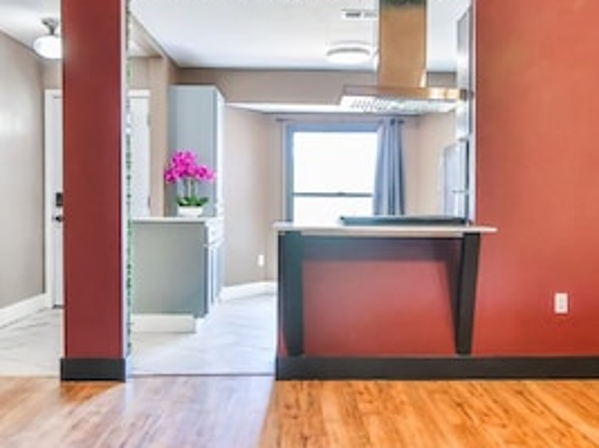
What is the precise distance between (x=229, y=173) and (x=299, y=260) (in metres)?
3.90

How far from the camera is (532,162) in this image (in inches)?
151

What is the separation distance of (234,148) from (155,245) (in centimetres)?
253

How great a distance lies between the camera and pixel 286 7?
4959 millimetres

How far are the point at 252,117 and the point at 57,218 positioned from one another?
249cm

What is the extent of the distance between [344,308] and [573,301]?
133 cm

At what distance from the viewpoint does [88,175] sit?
3823mm

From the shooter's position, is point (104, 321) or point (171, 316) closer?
point (104, 321)

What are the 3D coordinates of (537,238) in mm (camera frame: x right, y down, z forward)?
(1377, 82, 3851)

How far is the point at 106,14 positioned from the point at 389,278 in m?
2.19

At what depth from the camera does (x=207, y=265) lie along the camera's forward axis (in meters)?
5.41

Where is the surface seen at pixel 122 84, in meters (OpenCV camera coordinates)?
(-0.99, -0.79, 3.81)

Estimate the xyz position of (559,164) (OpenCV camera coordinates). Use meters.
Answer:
(1.50, -0.34, 3.83)

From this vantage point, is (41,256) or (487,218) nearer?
(487,218)

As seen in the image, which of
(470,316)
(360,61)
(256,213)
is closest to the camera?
(470,316)

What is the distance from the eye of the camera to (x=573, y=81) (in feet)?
12.5

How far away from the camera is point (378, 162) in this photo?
26.7 ft

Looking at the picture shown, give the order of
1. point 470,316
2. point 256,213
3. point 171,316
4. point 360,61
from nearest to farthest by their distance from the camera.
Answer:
1. point 470,316
2. point 171,316
3. point 360,61
4. point 256,213

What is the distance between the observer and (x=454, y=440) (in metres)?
2.88

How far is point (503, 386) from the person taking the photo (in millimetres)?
3718

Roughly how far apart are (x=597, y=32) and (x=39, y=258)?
5109mm

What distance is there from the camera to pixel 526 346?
3.87m
